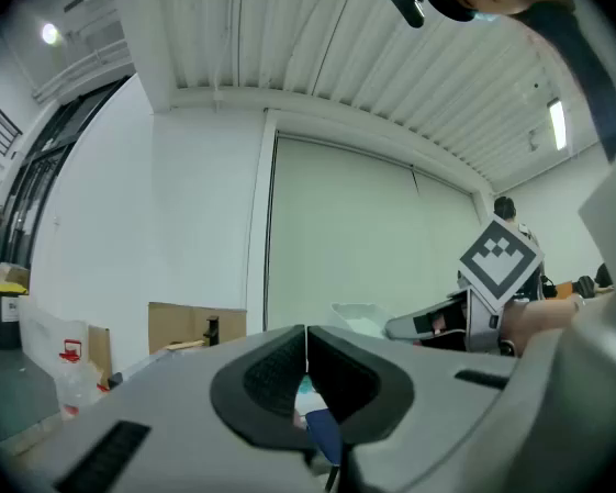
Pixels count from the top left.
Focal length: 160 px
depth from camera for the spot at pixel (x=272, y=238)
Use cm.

124.7 cm

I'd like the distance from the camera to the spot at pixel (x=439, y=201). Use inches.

80.1 in

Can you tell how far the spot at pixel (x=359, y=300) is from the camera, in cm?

130.7 cm

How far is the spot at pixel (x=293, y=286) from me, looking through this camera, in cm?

119.2 cm

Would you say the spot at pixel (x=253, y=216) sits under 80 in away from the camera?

yes

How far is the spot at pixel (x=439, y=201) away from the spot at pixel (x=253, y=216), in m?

2.555 m

